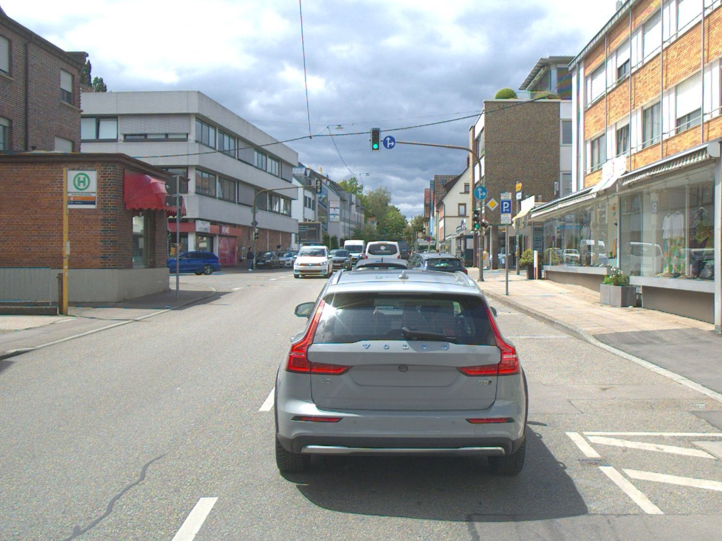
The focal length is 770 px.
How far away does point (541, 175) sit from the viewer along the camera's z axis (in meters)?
51.5

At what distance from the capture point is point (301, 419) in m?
5.04

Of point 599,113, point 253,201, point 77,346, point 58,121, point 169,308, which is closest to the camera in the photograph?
point 77,346

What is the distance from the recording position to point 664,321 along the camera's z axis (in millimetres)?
15659

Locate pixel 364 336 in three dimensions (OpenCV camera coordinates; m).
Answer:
(0.02, 0.47, 5.76)

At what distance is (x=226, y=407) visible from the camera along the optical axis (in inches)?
331

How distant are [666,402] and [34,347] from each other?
10.8m

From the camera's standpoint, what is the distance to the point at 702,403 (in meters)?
8.44

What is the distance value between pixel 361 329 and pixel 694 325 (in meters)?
11.2

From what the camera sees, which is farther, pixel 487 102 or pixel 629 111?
pixel 487 102

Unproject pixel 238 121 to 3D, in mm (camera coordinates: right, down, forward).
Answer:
(-10301, -12034, 66112)

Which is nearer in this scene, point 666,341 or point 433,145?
point 666,341

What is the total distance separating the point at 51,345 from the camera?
46.9 feet

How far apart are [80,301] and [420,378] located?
20342 mm

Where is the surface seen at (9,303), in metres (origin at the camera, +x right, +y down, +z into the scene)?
(-8.77, 0.79, 19.97)

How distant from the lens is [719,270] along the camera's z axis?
45.8 ft

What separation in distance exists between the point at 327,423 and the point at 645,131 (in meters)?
24.8

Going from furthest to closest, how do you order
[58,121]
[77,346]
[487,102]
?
[487,102] → [58,121] → [77,346]

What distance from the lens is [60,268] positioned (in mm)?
23546

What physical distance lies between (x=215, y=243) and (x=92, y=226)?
128 feet

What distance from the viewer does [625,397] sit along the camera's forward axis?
889cm

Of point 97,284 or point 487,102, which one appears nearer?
point 97,284

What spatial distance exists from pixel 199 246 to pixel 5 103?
29868 mm
